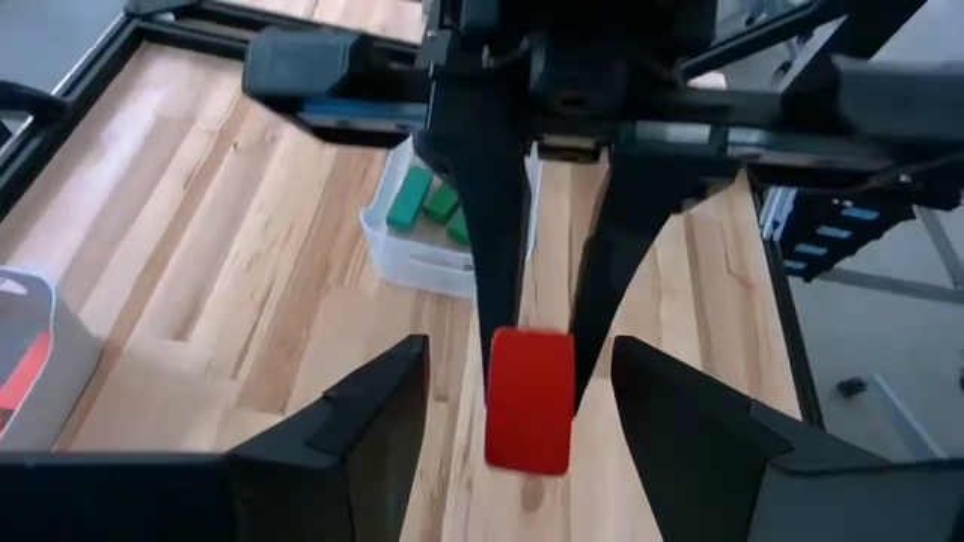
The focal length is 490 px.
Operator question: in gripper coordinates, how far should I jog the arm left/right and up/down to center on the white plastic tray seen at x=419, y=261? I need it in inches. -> Go 2.6 inches left and 2.8 inches down.
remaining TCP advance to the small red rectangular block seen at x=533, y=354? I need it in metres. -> About 0.017 metres, forward only.
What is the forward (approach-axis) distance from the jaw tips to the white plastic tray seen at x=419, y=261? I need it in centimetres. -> Approx. 28.4 centimetres.
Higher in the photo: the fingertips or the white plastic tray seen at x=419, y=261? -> The white plastic tray seen at x=419, y=261 is higher in the photo.
